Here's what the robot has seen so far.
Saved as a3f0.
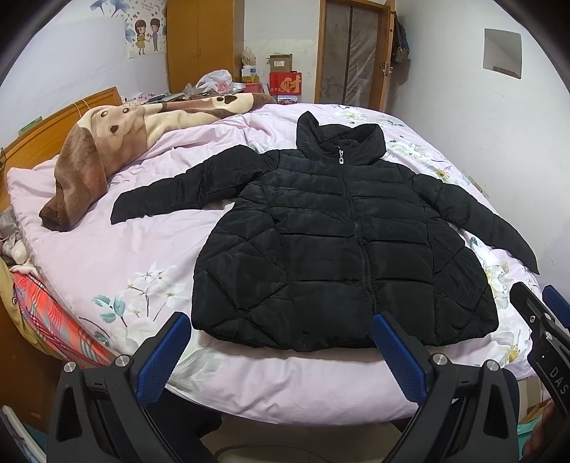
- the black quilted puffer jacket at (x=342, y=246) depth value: 347 mm
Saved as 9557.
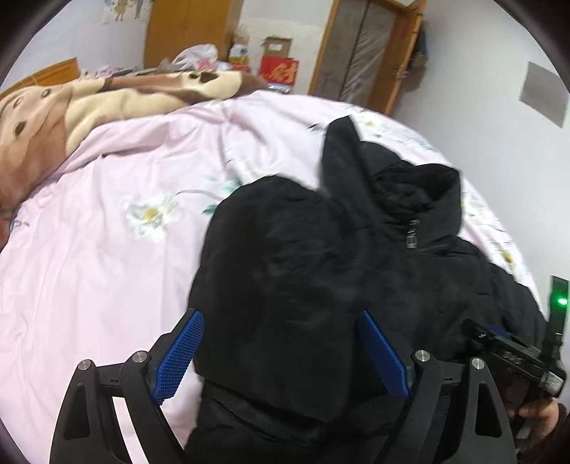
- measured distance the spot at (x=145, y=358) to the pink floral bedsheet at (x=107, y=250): 238 mm
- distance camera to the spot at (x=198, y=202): 275 mm
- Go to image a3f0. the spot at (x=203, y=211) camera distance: 470 mm
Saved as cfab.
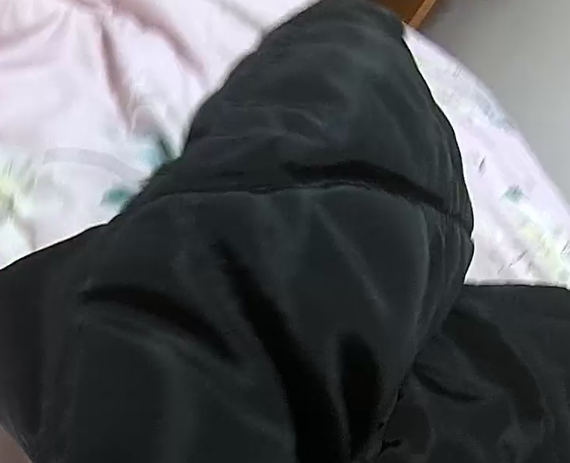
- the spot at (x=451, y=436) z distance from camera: 249 mm
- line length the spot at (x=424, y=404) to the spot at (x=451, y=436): 26 mm
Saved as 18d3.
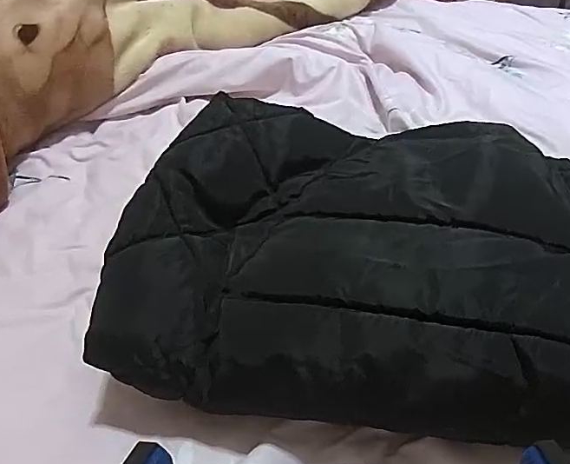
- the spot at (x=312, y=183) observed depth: 429 mm
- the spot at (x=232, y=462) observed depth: 338 mm
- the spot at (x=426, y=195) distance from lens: 383 mm
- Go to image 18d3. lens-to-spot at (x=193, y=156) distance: 433 mm
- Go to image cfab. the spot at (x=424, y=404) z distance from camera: 258 mm
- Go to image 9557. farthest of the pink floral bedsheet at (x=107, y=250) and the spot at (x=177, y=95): the spot at (x=177, y=95)
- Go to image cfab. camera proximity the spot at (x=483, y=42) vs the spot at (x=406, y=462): the spot at (x=406, y=462)
